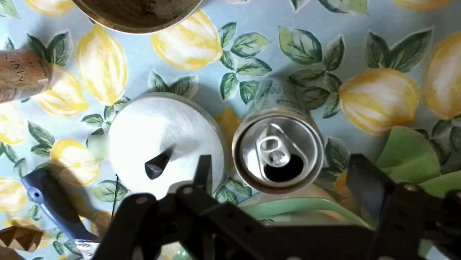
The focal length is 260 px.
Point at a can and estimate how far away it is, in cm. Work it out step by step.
Position in the image: (277, 143)
Endpoints: (242, 121), (323, 159)
Span in the image = sqrt((323 - 242)**2 + (159 - 121)**2) = 89 px
True span ~ 5.8 cm
Depth = focal length * true span / span in the image = 260 * 5.8 / 89 = 16.9 cm
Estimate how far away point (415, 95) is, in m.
0.27
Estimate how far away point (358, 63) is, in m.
0.27
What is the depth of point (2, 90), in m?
0.28
